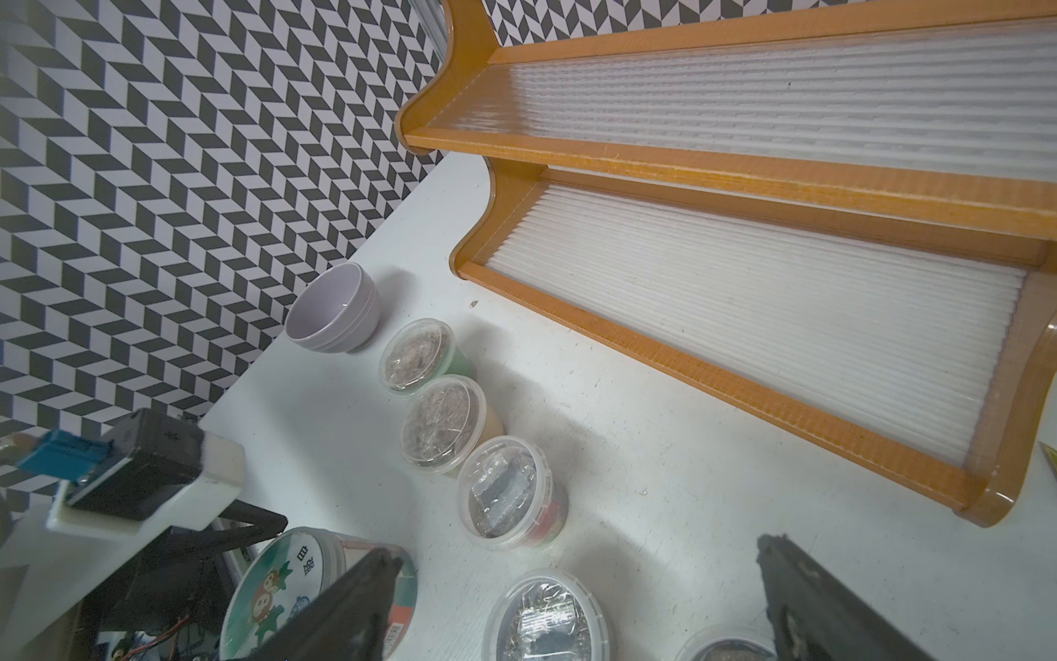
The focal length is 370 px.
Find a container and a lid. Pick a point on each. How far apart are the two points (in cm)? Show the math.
Container: pixel (512, 497), depth ≈ 24.3 cm
Lid: pixel (416, 352), depth ≈ 35.5 cm
Gap in the image plane ≈ 13.6 cm
Depth gap = 35.5 − 24.3 = 11.2 cm
Straight-line distance = √(gap in the image plane² + depth gap²) = √(13.6² + 11.2²) = 17.6 cm
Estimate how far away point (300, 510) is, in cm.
37.1
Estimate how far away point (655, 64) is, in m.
0.267
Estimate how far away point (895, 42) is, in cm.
19.4
